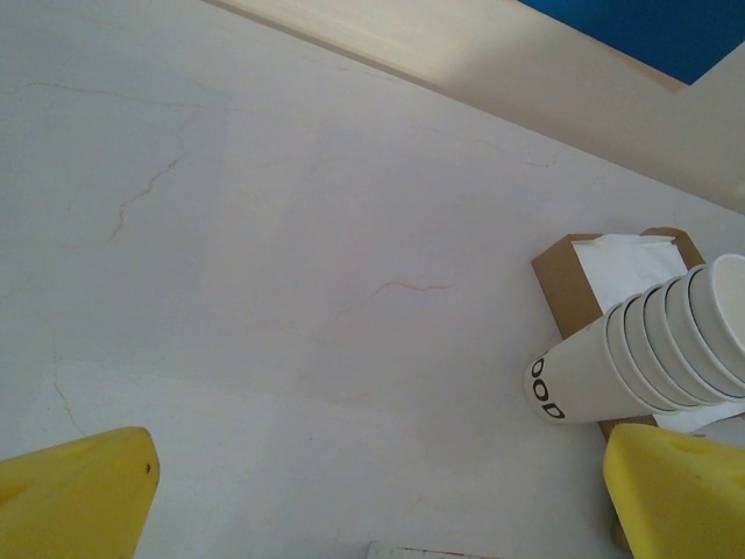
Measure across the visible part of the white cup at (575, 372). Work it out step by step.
Actual span ≈ 6.7 cm
Edges: (560, 343), (599, 420)
Span in the image = √((599 − 560)² + (420 − 343)²) = 86 px
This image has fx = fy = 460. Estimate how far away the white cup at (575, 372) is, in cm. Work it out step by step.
Depth = focal length × actual span ÷ span in the image = 460 × 6.7 ÷ 86 = 35.8 cm
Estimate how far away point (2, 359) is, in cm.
27.6
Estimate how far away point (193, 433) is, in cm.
29.8
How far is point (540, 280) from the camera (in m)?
0.488
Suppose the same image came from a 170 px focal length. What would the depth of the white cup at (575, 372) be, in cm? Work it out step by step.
Depth = focal length × actual span ÷ span in the image = 170 × 6.7 ÷ 86 = 13.2 cm
